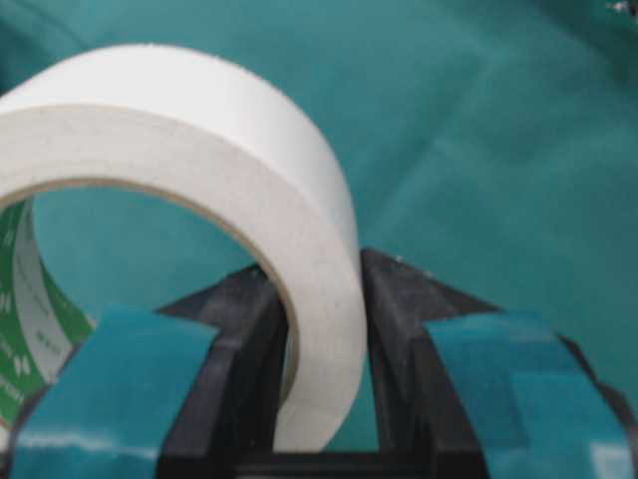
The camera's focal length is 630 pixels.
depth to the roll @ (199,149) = 10.4cm
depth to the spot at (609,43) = 31.9cm
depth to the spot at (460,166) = 34.7cm
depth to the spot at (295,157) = 11.7cm
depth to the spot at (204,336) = 8.5cm
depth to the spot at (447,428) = 7.0cm
